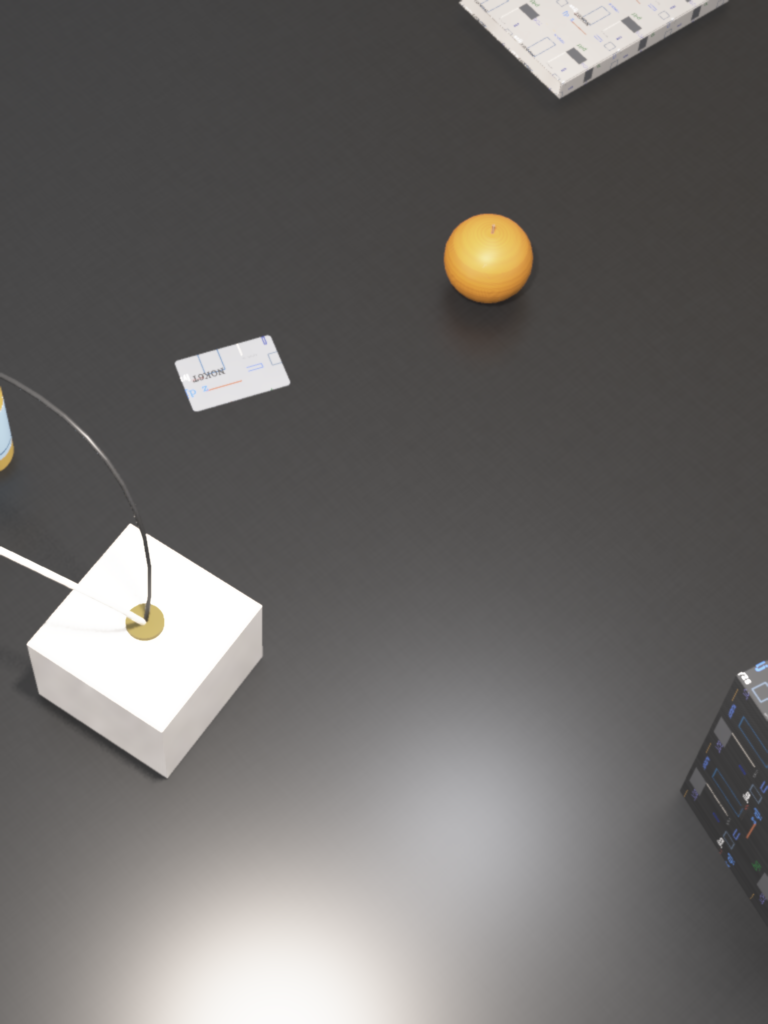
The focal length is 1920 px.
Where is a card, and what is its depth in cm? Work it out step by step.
Position in the image: (232, 373)
Edge pixels: (184, 386), (279, 359)
Size in pixels = √((279 - 184)² + (386 - 359)²) = 99 px
Real size ≈ 8.5 cm
Distance = focal length · real size / size in pixels = 1920 · 8.5 / 99 = 164.8 cm
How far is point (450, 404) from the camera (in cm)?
162.5
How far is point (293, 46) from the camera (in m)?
1.82
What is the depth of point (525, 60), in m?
1.82
